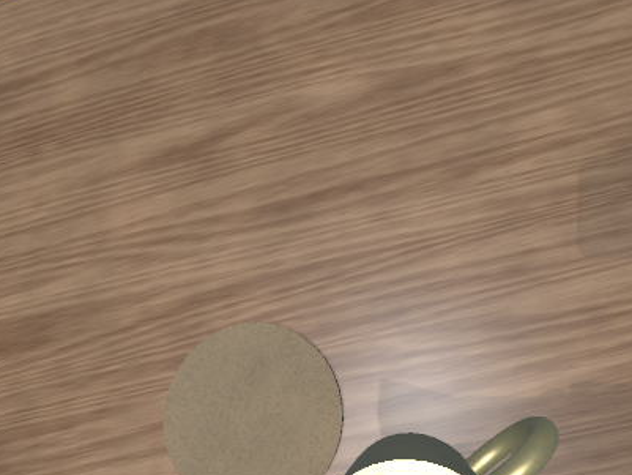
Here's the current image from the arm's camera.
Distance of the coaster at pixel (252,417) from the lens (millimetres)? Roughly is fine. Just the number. 236
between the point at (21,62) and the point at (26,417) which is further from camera point at (21,62)
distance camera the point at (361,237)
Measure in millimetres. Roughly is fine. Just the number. 259
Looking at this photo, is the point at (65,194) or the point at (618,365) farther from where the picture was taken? point at (65,194)
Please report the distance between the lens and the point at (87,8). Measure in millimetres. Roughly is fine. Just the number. 356
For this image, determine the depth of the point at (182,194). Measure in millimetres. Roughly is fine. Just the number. 292
